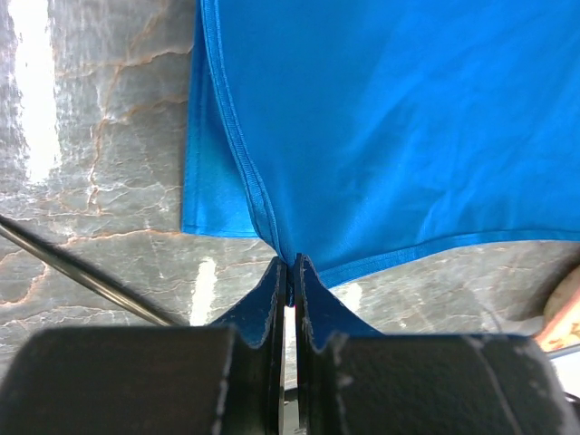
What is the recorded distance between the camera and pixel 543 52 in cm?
22.5

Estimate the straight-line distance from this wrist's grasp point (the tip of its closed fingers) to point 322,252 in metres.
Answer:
0.094

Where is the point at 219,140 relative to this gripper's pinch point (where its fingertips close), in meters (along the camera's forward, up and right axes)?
(0.028, 0.058, -0.036)

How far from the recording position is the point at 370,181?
0.227 metres

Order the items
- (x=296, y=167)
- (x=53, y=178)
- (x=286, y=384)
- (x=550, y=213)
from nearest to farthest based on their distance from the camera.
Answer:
(x=286, y=384) → (x=53, y=178) → (x=296, y=167) → (x=550, y=213)

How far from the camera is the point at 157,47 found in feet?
0.477

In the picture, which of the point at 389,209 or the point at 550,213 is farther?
the point at 550,213

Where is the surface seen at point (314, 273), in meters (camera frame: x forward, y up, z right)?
(0.123, -0.019, 0.006)

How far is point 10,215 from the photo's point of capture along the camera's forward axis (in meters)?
0.159

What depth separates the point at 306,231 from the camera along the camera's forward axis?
230mm

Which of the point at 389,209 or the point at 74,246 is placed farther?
the point at 389,209

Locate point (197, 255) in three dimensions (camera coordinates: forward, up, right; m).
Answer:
(0.211, -0.021, -0.058)

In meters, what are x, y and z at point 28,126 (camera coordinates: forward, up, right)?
(0.143, 0.038, -0.109)

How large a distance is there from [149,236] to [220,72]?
0.309ft

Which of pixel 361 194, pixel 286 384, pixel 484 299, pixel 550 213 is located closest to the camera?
pixel 286 384

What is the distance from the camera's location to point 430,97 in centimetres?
21.3

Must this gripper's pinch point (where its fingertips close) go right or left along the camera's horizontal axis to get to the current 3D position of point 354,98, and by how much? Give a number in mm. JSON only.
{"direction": "right", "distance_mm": 34}

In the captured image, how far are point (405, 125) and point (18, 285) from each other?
0.756 feet

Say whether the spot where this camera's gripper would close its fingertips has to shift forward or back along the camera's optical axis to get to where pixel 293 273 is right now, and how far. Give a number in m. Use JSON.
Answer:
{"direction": "back", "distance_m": 0.026}

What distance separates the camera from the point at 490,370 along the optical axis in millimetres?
32

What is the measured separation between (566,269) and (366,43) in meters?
0.429

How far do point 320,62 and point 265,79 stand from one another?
2.9 centimetres

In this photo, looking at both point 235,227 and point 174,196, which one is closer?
point 174,196

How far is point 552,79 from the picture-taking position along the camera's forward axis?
24.1 cm

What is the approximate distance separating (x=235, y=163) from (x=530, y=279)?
0.399 m

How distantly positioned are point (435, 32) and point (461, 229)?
6.46 inches

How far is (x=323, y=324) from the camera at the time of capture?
0.260 ft
